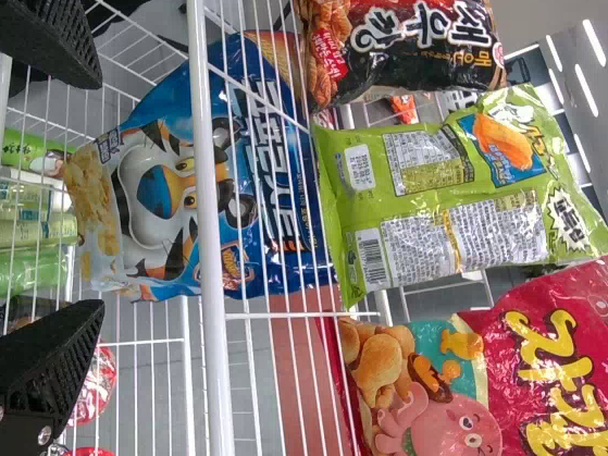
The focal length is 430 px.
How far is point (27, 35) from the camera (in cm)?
12.4
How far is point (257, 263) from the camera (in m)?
0.40
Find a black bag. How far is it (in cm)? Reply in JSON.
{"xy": [410, 32], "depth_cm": 38.6}
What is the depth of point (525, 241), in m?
0.34
